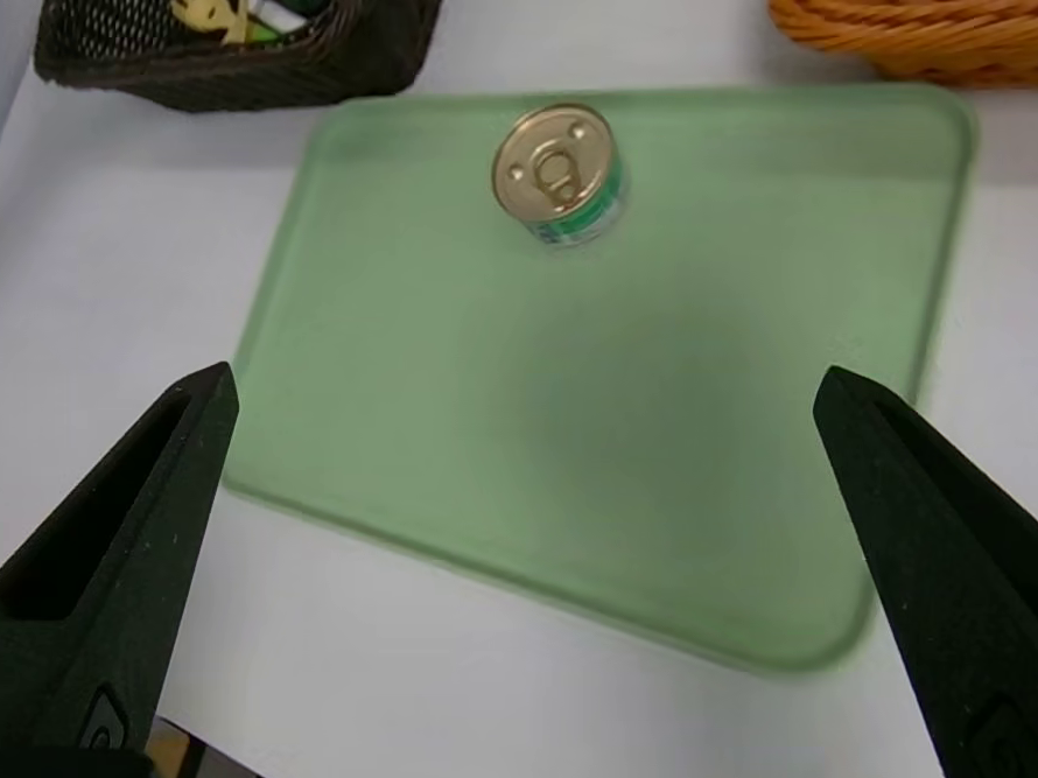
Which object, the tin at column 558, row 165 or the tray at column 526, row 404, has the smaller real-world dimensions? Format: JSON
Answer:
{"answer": "tin"}
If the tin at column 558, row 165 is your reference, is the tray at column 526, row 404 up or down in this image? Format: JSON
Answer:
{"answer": "down"}
